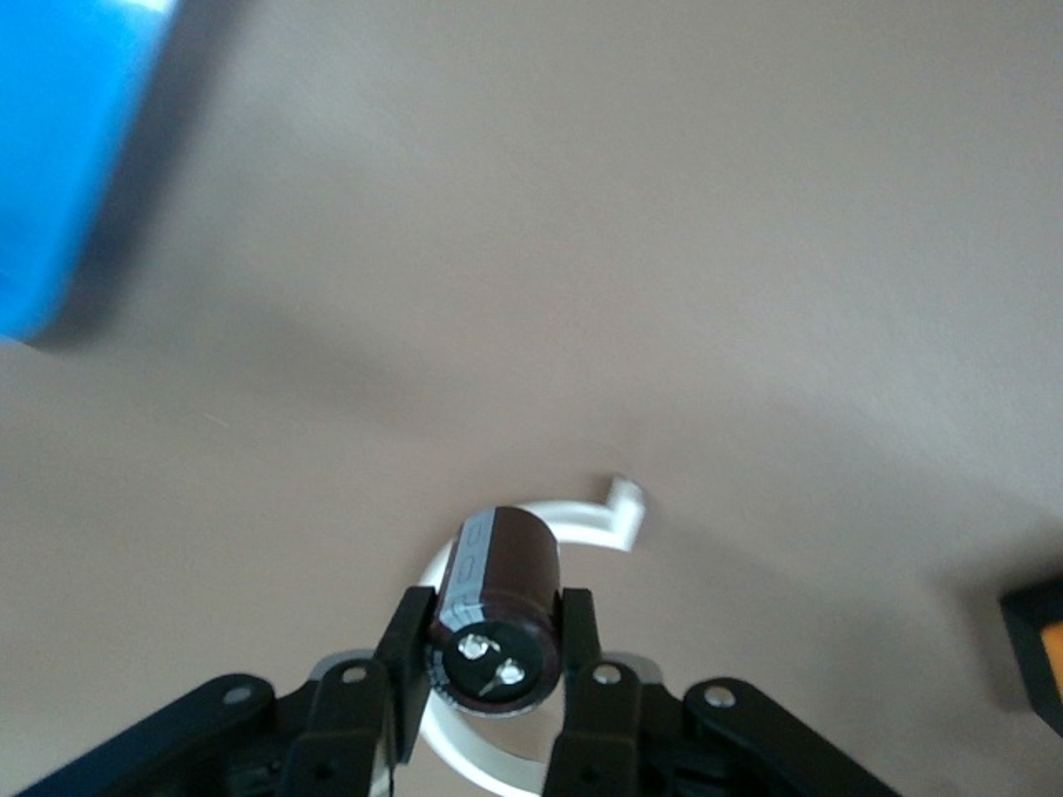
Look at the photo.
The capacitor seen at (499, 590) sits 0.136 meters from the camera.
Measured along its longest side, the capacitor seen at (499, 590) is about 0.052 meters.
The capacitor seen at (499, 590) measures 0.026 meters across.
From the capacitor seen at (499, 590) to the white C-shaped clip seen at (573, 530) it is 0.166 meters.
